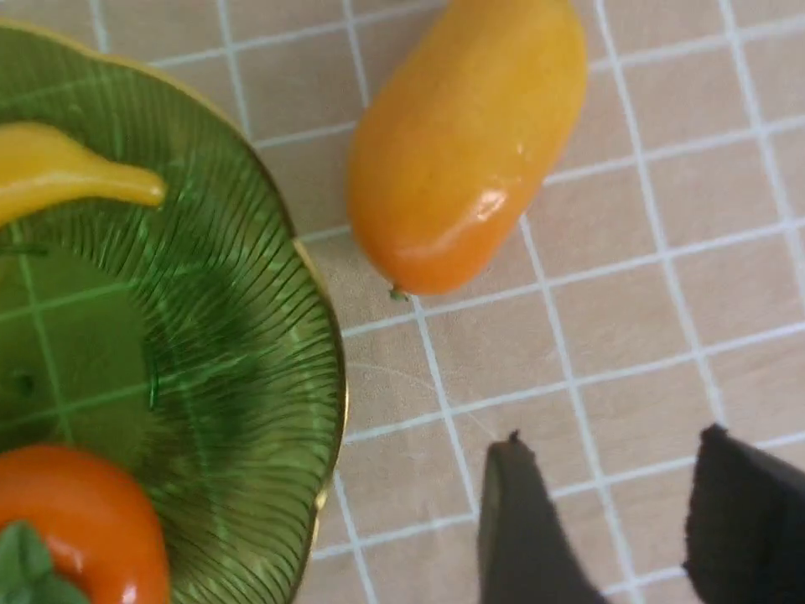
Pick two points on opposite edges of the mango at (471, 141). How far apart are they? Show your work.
Physical span ≈ 6.8 cm
Edges: (387, 83), (540, 188)
Span in the image = √((540 - 387)² + (188 - 83)²) = 186 px
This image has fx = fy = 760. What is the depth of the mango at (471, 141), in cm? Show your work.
Depth = focal length × physical span / span in the image = 760 × 6.8 / 186 = 27.8 cm
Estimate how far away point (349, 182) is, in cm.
27.8
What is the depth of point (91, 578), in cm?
23.1
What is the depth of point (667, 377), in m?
0.306
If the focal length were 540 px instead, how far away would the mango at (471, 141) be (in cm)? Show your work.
Depth = focal length × physical span / span in the image = 540 × 6.8 / 186 = 19.7 cm
